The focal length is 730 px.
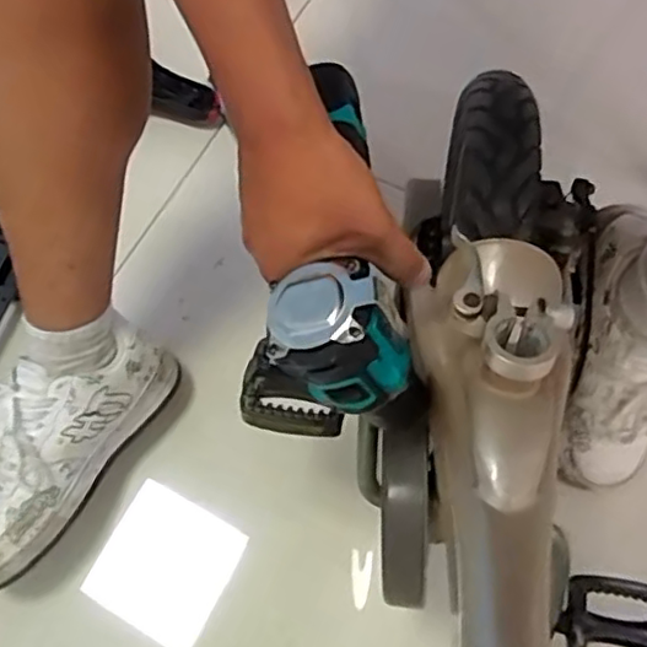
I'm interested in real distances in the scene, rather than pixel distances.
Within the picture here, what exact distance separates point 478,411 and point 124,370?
35.8cm

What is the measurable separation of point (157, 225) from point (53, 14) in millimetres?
449

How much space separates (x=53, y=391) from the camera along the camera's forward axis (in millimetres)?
616

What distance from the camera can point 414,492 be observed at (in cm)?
49.3

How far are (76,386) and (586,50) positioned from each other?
0.890m

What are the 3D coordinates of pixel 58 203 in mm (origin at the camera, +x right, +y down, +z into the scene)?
(-185, -84, 490)

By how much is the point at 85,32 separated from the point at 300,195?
0.171m

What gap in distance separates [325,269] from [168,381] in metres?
0.370

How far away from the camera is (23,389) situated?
620 mm

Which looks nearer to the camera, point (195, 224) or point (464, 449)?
point (464, 449)

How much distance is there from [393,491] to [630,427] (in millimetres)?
253

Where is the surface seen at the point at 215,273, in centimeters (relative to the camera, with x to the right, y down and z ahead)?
(-12.1, -5.8, 79.3)

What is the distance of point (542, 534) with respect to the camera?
1.232ft

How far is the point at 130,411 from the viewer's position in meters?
0.678

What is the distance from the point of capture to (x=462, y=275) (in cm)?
48.9

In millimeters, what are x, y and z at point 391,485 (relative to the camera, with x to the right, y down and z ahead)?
(43, 105, 496)

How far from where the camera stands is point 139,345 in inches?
26.07

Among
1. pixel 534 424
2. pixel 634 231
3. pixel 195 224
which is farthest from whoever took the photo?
pixel 195 224

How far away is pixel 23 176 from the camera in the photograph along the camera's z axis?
0.466 m

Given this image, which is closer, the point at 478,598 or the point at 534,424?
the point at 478,598

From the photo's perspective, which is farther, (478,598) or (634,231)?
(634,231)

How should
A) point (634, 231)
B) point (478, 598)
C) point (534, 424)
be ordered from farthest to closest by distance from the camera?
point (634, 231) → point (534, 424) → point (478, 598)

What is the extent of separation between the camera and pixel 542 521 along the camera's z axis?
0.379 m
